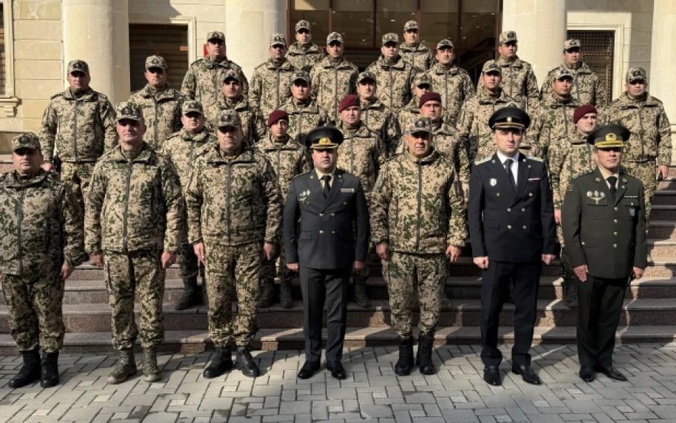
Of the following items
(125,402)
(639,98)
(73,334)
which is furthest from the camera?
(639,98)

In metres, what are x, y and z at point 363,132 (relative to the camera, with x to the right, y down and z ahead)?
(0.29, -0.90, 6.73)

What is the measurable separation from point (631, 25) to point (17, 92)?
15.1 meters

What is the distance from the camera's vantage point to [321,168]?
5.45 metres

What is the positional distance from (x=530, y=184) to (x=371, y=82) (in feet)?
8.72

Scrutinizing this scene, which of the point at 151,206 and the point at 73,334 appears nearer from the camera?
the point at 151,206

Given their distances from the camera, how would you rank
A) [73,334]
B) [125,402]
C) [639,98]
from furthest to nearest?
[639,98] → [73,334] → [125,402]

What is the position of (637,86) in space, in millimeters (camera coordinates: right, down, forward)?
(3773, -1568, 7385)

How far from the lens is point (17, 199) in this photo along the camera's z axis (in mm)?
5285

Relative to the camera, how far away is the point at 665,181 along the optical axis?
29.3 feet

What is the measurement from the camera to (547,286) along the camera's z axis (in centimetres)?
696

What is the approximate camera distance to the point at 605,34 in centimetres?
1490

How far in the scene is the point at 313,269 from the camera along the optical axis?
5.43m

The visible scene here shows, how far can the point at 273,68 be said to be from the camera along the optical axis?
8239mm

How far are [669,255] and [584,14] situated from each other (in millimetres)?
9151

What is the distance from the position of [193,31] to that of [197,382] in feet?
35.9

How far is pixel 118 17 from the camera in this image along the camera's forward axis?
10.9m

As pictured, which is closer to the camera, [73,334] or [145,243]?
[145,243]

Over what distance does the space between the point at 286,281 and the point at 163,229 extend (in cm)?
167

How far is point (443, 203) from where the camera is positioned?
17.8 ft

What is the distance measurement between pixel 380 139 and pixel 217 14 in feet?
29.3

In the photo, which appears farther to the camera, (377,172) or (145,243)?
(377,172)

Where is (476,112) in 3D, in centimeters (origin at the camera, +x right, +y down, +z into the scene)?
(177, -127, 757)
